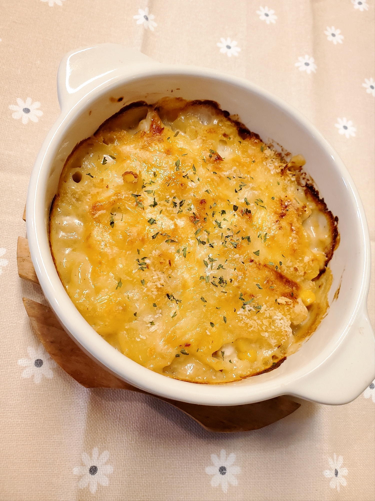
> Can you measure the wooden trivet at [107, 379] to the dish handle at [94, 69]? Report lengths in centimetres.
About 15.2 centimetres.
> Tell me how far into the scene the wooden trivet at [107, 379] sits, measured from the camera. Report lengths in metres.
About 0.230 metres.
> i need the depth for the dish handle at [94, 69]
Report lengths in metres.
About 0.213 metres.
